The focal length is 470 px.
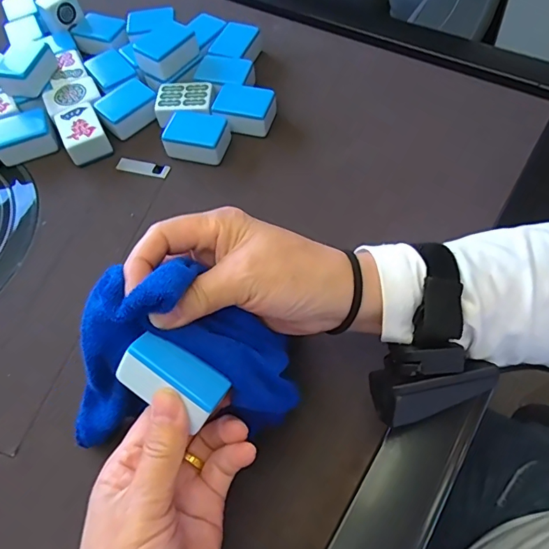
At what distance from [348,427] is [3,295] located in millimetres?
286

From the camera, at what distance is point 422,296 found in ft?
0.85

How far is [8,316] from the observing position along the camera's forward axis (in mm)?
362

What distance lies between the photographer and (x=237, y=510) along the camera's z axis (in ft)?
0.93

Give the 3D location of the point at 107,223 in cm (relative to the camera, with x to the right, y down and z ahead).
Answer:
(-14.5, -4.4, 40.3)

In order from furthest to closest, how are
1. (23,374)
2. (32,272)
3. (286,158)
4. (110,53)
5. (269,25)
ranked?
(269,25)
(110,53)
(286,158)
(32,272)
(23,374)

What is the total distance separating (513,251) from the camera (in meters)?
0.27

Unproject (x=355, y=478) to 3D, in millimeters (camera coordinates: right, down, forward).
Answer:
(51, 127, 291)

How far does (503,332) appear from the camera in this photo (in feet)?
0.89

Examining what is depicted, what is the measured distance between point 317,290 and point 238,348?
2.12 inches

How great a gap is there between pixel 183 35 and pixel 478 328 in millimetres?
376

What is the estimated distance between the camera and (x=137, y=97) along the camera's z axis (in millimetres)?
445

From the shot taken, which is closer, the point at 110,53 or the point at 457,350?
the point at 457,350

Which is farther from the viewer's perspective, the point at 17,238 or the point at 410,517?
the point at 410,517

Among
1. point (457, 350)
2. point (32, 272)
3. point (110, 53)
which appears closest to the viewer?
point (457, 350)

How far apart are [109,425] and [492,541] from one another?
34.2cm

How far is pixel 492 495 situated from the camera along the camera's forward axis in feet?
1.50

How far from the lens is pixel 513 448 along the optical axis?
1.570 ft

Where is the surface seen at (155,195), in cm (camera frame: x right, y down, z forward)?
(-10.6, -7.1, 41.5)

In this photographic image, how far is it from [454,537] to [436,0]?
63.6cm

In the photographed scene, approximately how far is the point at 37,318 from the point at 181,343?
178 millimetres

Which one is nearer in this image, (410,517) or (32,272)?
(32,272)

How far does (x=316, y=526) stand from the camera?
0.28m
